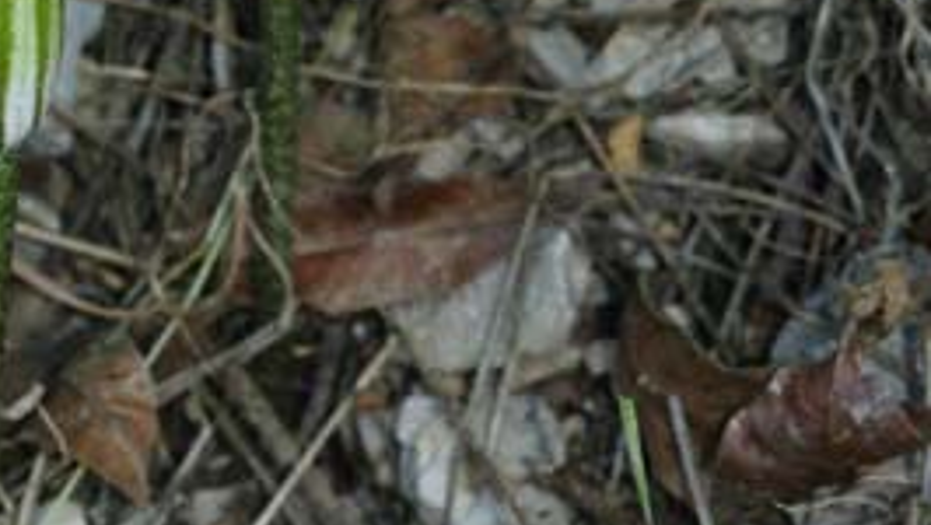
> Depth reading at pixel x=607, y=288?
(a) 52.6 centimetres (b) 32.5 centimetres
a
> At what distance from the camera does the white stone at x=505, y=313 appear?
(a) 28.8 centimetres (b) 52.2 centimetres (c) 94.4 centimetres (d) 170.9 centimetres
b
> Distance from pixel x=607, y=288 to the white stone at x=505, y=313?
1.4 centimetres
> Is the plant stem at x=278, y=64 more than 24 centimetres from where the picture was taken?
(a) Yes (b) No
a
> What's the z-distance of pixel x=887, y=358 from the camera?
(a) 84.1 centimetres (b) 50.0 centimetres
b
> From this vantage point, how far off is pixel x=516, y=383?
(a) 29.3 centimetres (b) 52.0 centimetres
b
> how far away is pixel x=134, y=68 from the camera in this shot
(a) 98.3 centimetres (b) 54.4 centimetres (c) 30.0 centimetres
b
